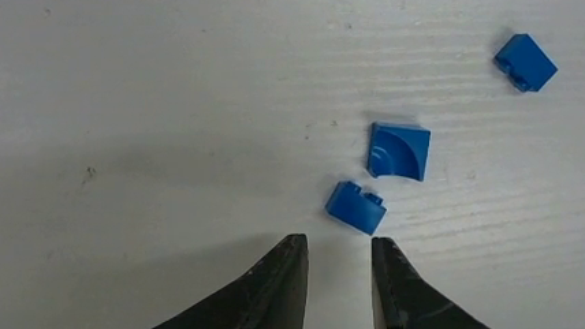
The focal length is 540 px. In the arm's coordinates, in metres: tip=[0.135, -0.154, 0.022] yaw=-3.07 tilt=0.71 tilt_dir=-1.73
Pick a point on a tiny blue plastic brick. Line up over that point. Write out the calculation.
Tiny blue plastic brick: pixel (522, 62)
Where the gripper would land: (336, 225)
Gap right in the image ≈ 0.057 m
Gap up in the image ≈ 0.050 m
Image right, in the arm's axes = (cos(yaw), sin(yaw)) = (cos(-3.07), sin(-3.07)) = (-0.997, -0.072)
Image up, in the arm's axes = (-sin(yaw), cos(yaw)) = (0.072, -0.997)
Move = gap right × image right + gap up × image up = 0.057 × (-0.997, -0.072) + 0.050 × (0.072, -0.997) = (-0.053, -0.054) m
New position = tip + move = (0.135, -0.154) + (-0.053, -0.054) = (0.082, -0.208) m
Length of the move = √((-0.053)² + (-0.054)²) = 0.076 m
Lined up to begin with (within 0.02 m)? 0.076 ≥ 0.02, so no
